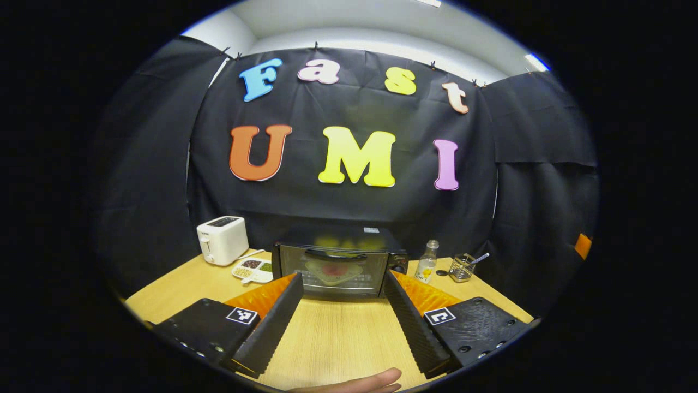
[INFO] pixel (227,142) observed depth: 636 millimeters.
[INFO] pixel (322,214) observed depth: 714 millimeters.
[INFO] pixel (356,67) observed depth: 678 millimeters.
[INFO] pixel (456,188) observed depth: 746 millimeters.
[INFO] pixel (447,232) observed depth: 769 millimeters.
